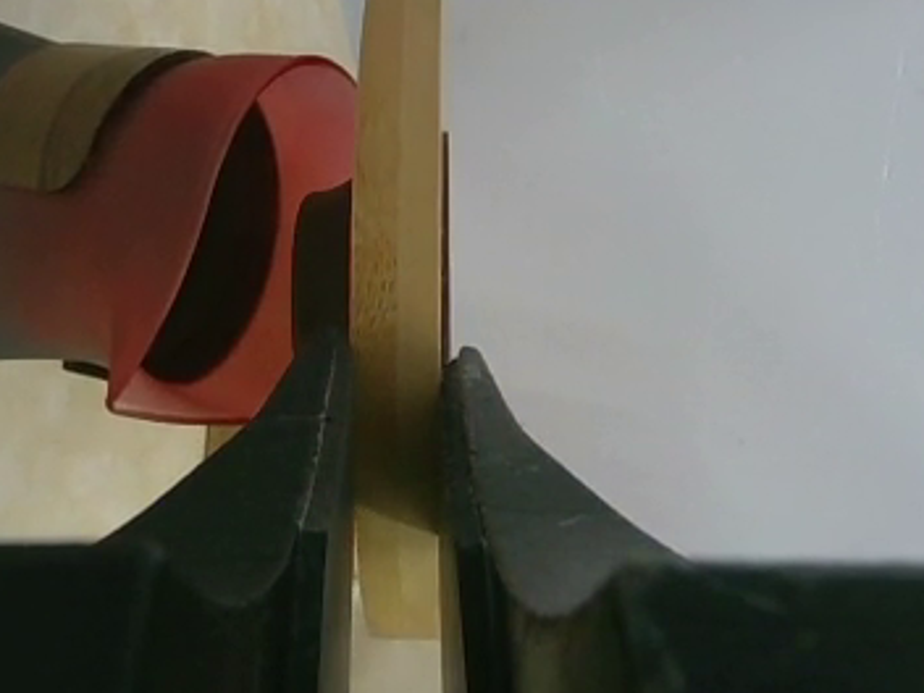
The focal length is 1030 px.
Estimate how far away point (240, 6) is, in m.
0.40
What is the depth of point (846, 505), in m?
0.57
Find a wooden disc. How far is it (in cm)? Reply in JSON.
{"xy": [402, 74], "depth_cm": 13.9}
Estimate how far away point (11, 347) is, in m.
0.21
